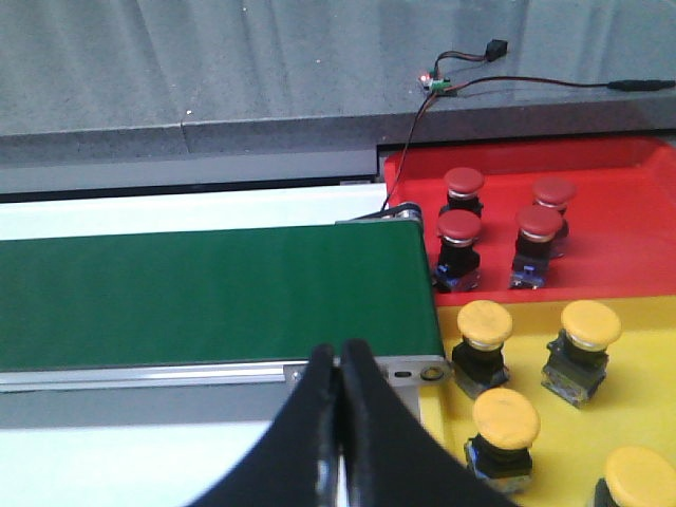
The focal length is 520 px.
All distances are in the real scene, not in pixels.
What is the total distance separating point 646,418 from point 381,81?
45.2 cm

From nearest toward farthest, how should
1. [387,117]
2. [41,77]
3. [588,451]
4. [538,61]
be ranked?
[588,451] < [387,117] < [538,61] < [41,77]

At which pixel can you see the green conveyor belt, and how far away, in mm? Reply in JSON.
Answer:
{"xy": [212, 290], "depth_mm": 417}

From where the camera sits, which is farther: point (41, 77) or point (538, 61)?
point (41, 77)

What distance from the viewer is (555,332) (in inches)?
17.55

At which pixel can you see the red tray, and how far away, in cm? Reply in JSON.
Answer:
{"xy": [613, 190], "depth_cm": 59.6}

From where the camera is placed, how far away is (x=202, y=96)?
0.645 m

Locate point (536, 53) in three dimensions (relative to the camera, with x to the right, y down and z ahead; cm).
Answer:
(26.2, -24.5, 68.3)

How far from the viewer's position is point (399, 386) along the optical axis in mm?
367

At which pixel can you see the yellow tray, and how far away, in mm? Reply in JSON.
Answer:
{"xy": [634, 406], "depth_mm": 389}

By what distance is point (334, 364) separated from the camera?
101 millimetres

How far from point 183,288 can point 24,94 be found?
0.448 metres

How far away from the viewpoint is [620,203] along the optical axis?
57.7 cm

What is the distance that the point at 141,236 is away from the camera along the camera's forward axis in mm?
477

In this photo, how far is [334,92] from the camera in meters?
0.632

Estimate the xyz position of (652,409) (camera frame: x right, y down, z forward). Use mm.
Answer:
(234, 124, 387)

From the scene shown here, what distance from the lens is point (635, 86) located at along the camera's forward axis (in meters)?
0.576

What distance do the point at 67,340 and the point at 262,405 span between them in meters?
0.153

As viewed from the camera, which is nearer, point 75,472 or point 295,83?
point 75,472

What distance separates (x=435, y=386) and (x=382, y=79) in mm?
410
